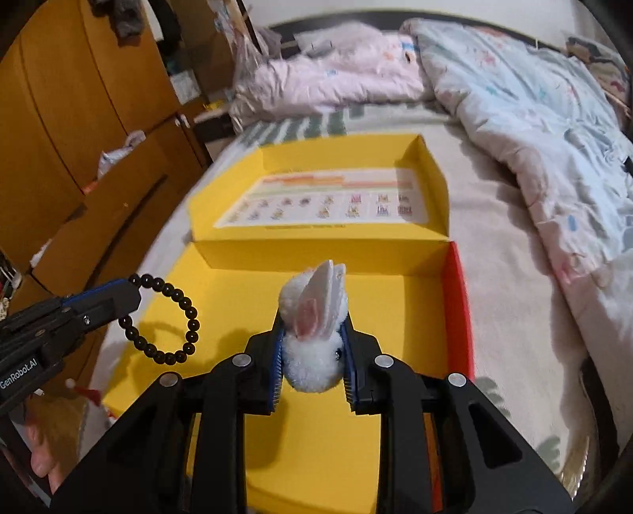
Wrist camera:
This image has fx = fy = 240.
(1) Ranking the white fluffy rabbit clip at (315, 340) and the yellow box at (396, 316) by distance from the camera, which comes out farther?
A: the yellow box B: the white fluffy rabbit clip
Solution: A: the yellow box
(2) How far off is point (334, 437) from whoever took this picture?
A: 28.5 cm B: 8.6 cm C: 15.6 cm
Solution: C: 15.6 cm
(3) Which is further off, point (409, 370) or point (156, 208)?
A: point (156, 208) B: point (409, 370)
Solution: A: point (156, 208)
(4) How far is point (304, 65) from where the picture was taken?
A: 283.2 cm B: 600.2 cm C: 63.1 cm D: 133.6 cm
Solution: C: 63.1 cm
(5) Quick one: depth of point (492, 171)?
A: 33.5 cm B: 115.7 cm C: 76.5 cm D: 50.6 cm
Solution: A: 33.5 cm
(6) What's nearer the camera in this picture, point (345, 373) or point (430, 180)?
A: point (345, 373) B: point (430, 180)
Solution: A: point (345, 373)
